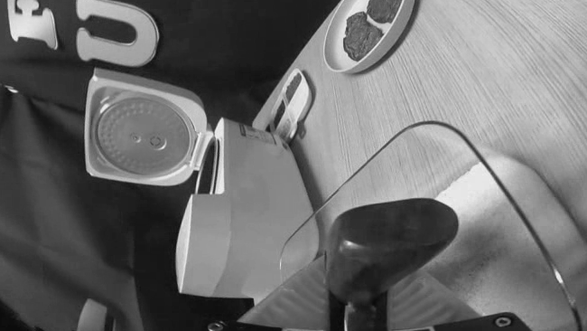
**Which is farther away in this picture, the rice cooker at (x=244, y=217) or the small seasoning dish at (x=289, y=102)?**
The small seasoning dish, I'd say.

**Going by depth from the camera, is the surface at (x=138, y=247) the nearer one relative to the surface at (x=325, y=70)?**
no

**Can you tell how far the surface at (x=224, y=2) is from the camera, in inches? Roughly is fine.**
Roughly 23 inches.

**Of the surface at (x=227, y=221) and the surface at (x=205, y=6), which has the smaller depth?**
Going with the surface at (x=227, y=221).

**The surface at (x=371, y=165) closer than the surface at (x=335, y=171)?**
yes

